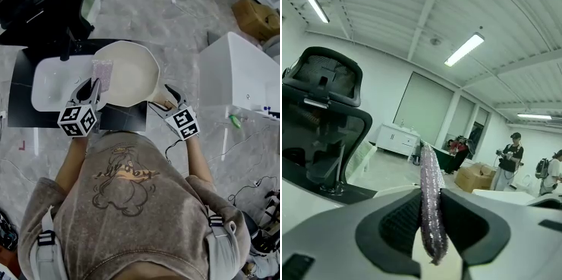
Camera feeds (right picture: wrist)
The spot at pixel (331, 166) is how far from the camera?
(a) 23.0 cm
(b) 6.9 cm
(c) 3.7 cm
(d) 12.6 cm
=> (a)
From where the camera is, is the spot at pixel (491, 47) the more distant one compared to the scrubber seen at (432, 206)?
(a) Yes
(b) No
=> (a)
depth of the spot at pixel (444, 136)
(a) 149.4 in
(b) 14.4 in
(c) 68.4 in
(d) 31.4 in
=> (a)
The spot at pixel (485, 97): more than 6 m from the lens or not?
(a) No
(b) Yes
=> (a)
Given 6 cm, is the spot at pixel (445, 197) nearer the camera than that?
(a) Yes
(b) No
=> (b)
